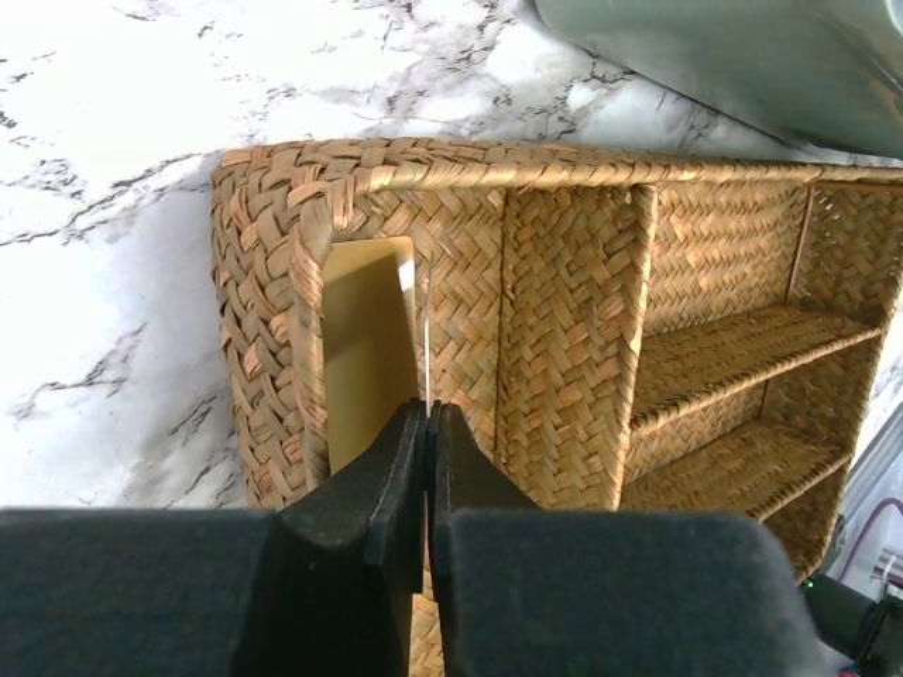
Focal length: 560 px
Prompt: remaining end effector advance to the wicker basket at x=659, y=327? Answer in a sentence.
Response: I'd say 9.9 centimetres.

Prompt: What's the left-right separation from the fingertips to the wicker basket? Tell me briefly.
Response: Estimate: 10.7 centimetres to the right.

